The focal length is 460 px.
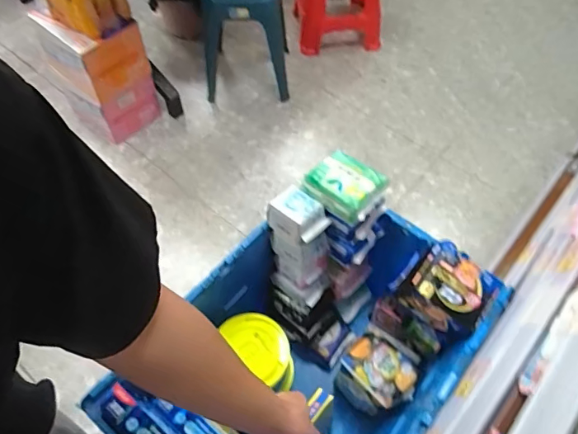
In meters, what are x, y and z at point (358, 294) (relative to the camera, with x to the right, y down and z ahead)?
(0.159, 0.179, 1.050)

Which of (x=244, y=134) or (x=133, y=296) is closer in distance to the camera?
(x=133, y=296)

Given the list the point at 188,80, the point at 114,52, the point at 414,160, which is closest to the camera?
the point at 114,52

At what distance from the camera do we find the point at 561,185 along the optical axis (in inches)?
64.24

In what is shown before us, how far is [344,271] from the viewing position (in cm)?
93.8

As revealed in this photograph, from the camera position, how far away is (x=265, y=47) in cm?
220.3

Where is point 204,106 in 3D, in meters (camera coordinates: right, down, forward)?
(-0.379, -0.492, 2.060)

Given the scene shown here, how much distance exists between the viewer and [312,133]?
2022mm

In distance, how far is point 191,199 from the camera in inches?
72.18

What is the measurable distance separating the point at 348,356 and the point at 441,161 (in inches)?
55.72

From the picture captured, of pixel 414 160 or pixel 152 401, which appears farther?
pixel 414 160

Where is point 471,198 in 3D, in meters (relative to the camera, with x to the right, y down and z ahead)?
(0.759, -0.077, 1.900)

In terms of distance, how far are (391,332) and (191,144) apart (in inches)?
54.24

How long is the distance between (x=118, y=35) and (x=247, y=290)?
122.0 centimetres

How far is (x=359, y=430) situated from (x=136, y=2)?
2.27 metres

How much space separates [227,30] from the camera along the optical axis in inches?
84.78

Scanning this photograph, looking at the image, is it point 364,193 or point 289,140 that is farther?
point 289,140

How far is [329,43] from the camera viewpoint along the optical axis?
235.3 centimetres

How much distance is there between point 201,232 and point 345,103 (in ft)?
2.93

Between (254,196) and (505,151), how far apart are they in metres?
1.20

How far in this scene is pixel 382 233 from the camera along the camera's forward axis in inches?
34.75

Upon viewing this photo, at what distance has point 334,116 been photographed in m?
2.08

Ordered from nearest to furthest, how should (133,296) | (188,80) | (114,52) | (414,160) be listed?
1. (133,296)
2. (114,52)
3. (414,160)
4. (188,80)
